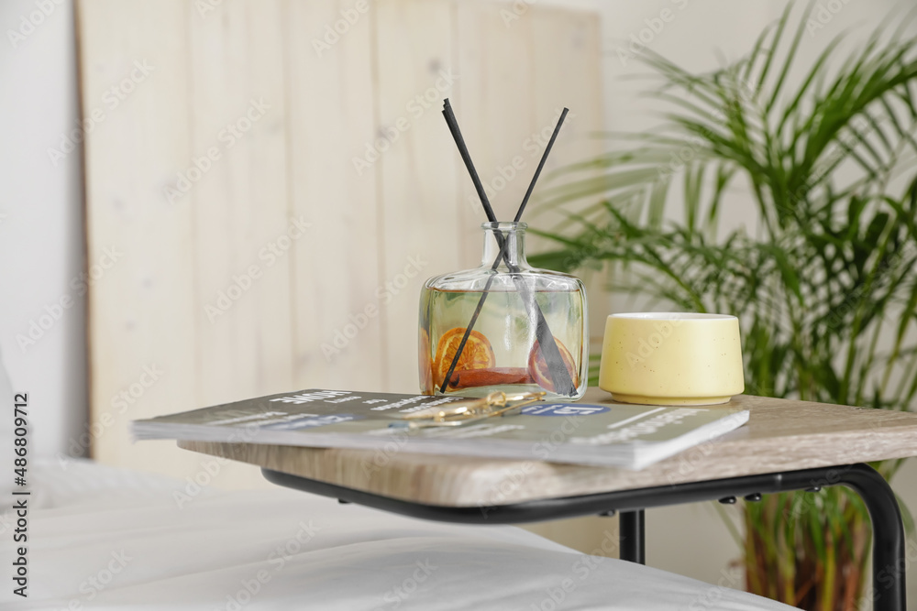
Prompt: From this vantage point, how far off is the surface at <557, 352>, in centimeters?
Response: That's 80.6 cm.

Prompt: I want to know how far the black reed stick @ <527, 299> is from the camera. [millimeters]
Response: Approximately 799 mm.

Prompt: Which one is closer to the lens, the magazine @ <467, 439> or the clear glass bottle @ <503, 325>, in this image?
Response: The magazine is closer to the camera.

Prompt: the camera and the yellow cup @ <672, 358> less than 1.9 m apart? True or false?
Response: true

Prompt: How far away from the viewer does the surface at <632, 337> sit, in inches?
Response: Looks like 32.2 in.

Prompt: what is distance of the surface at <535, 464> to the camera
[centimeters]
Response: Close to 61.1 cm.

